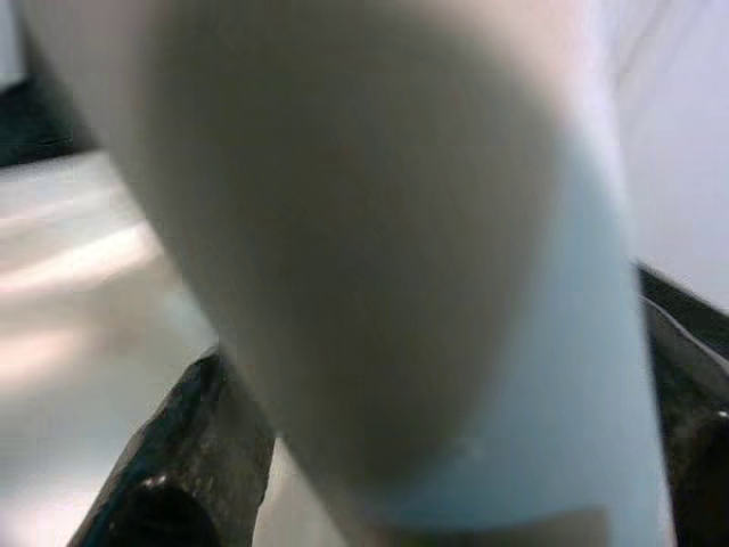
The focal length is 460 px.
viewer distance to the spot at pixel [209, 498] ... 61 millimetres.
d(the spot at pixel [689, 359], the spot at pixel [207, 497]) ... 71 millimetres.
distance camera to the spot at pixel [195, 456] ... 61 millimetres.
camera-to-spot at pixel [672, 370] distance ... 66 millimetres.
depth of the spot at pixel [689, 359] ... 66 millimetres.
